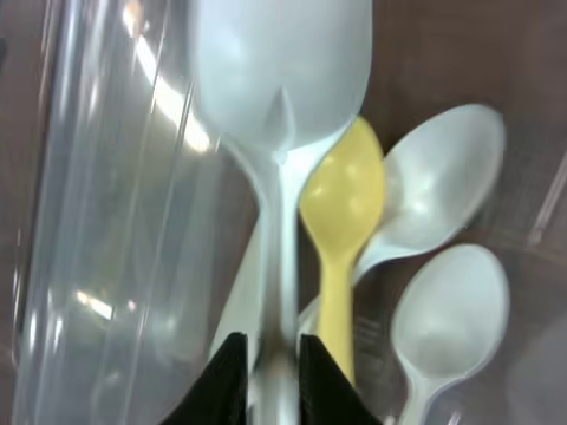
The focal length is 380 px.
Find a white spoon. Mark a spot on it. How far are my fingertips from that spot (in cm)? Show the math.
Where the fingertips would meet: at (272, 351), depth ≈ 9.5 cm
White spoon: at (454, 307), depth ≈ 14.4 cm
Ahead = object depth - fingertip depth = 14.4 - 9.5 = 4.9 cm
Right of the fingertips ≈ 6.8 cm
Down from the fingertips ≈ 0.1 cm
Distance = √(ahead² + right² + down²) = √(4.9² + 6.8² + 0.1²) = 8.4 cm
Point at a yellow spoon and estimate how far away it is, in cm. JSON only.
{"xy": [343, 194], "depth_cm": 15.1}
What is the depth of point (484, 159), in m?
0.145
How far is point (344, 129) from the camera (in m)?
0.156
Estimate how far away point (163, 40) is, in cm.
18.4
